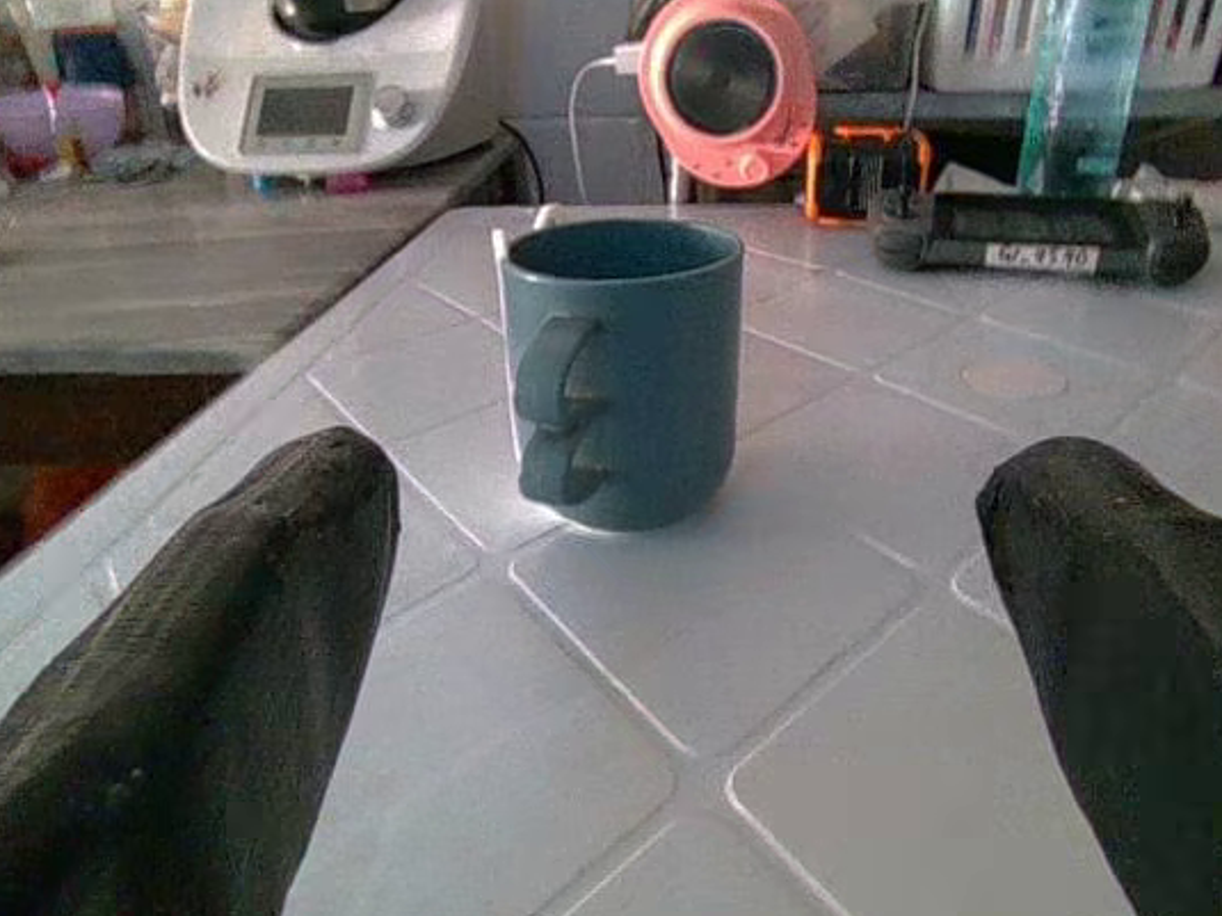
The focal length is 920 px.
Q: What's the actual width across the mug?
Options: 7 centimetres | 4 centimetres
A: 7 centimetres
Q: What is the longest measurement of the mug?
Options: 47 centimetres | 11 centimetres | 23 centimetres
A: 11 centimetres
